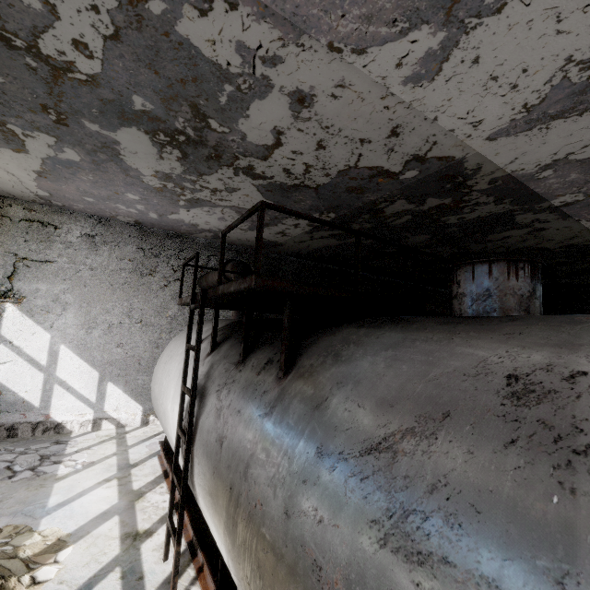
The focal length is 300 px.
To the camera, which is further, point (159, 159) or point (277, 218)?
point (277, 218)

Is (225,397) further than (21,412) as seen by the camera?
No

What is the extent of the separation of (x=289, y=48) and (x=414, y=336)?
146 inches

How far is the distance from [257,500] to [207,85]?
5.07m

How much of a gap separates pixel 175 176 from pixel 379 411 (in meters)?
6.98

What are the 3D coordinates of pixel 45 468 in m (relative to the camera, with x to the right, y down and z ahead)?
(-5.75, 4.00, 6.80)

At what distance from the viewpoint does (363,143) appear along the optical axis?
208 inches

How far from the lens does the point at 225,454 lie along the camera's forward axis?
295cm

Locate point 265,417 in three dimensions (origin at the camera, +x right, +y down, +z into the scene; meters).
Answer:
(-0.27, 1.11, 2.67)

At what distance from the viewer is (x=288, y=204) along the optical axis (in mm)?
8008

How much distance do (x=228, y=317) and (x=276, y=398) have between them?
9.54 metres

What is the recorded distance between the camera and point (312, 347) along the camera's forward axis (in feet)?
9.98

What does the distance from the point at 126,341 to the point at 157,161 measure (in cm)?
639

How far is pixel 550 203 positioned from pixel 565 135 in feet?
9.41

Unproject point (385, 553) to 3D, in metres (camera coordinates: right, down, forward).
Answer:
(0.42, 1.19, 1.36)

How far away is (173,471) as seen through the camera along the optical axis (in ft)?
13.9

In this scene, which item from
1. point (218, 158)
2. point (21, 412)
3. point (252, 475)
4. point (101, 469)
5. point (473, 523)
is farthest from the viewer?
point (21, 412)

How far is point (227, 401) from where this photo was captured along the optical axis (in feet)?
11.2

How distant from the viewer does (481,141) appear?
5.04 meters

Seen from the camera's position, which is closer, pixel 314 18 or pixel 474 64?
pixel 314 18

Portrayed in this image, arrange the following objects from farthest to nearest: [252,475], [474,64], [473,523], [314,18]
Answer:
[474,64]
[314,18]
[252,475]
[473,523]

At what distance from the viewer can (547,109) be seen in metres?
4.27

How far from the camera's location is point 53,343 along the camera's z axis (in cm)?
899
